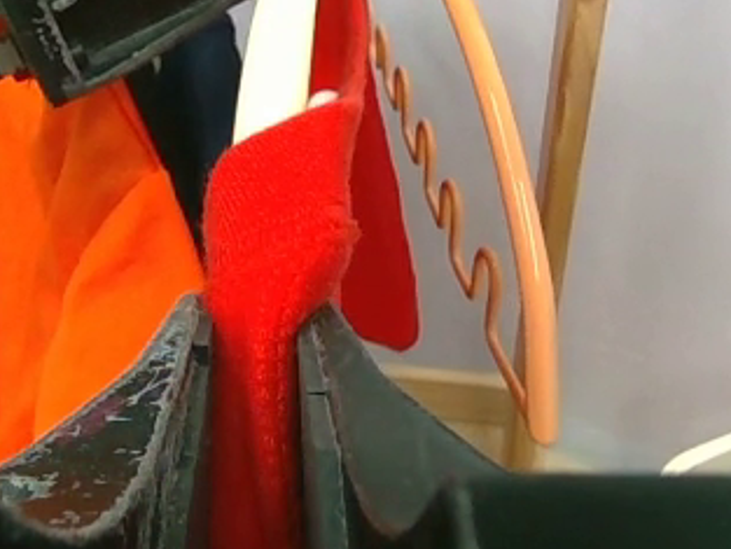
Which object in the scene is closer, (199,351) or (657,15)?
(199,351)

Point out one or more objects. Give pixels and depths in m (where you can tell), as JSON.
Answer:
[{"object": "red t-shirt", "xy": [283, 323], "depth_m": 0.124}, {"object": "empty orange hanger", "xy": [510, 183]}]

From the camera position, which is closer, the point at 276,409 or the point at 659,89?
the point at 276,409

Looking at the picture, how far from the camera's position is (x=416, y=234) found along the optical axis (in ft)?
2.542

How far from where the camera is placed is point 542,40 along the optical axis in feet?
2.099

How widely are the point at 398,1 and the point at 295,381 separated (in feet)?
1.921

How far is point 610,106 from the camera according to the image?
64.2 cm

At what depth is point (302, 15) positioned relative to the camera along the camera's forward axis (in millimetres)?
164

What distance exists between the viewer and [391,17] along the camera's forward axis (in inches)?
26.65

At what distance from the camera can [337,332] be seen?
0.427 feet

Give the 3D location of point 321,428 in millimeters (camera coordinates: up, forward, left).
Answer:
(-16, 96, 5)

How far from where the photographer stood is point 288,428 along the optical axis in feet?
0.383

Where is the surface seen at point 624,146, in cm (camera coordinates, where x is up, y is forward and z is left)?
(9.2, 65.6, -18.2)

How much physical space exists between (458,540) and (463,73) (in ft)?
2.168

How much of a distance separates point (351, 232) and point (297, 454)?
35 mm

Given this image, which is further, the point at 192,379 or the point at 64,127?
the point at 64,127

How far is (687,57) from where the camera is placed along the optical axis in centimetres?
60.1

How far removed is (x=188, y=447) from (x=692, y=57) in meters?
0.579
